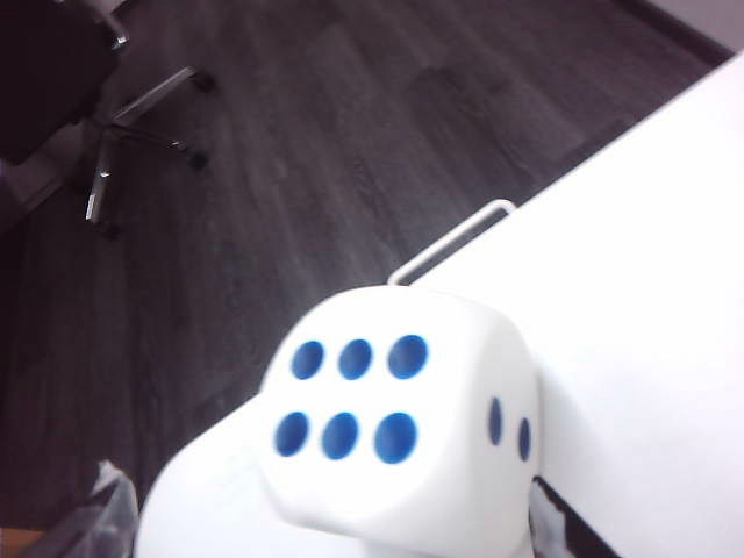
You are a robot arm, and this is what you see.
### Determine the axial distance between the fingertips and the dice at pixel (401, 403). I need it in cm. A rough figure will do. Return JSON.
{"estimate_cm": 6}

